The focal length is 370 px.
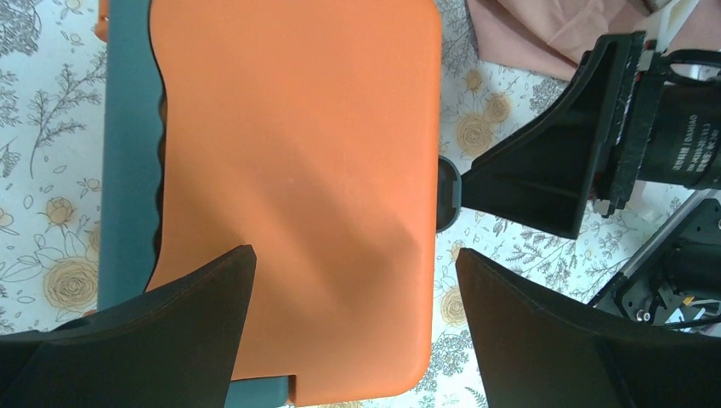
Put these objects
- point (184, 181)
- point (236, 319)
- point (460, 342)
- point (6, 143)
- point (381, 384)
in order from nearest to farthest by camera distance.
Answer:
point (236, 319) < point (184, 181) < point (381, 384) < point (6, 143) < point (460, 342)

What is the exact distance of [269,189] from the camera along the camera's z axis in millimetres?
161

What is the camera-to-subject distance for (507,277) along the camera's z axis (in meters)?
0.11

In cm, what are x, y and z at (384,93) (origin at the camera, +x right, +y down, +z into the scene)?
(1.1, -5.6, 17.9)

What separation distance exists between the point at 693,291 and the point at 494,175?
1.214 feet

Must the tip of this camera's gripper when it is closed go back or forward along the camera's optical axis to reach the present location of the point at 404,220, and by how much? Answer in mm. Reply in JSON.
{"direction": "forward", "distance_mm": 32}

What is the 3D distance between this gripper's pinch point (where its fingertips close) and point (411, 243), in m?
0.04

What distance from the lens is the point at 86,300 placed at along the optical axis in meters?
0.27

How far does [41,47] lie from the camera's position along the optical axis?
265mm

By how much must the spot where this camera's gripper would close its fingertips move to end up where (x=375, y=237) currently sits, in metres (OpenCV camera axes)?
(0.008, -0.005, 0.026)

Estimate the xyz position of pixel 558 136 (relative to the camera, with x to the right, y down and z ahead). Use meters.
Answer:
(0.104, -0.038, 0.194)

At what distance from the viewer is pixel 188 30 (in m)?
0.15

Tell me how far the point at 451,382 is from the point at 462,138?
0.24m

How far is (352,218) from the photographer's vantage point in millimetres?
172

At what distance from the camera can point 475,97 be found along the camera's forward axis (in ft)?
1.21

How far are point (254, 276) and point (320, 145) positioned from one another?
0.07 m

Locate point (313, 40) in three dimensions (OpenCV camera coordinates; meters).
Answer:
(-0.023, -0.078, 0.168)

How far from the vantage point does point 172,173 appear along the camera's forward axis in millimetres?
150

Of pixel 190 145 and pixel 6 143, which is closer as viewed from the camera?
pixel 190 145

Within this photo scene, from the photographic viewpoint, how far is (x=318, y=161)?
16.7cm

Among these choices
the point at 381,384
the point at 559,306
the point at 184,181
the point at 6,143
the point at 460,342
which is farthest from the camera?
the point at 460,342

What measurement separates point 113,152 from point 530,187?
20.5 cm

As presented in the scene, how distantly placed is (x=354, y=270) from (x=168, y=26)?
13.1 centimetres

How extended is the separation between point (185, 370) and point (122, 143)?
0.326 feet

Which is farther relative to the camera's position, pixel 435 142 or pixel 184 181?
pixel 435 142

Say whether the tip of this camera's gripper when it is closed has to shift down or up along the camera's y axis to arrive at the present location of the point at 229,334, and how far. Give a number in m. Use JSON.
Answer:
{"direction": "down", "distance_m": 0.023}

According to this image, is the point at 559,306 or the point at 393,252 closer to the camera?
the point at 559,306
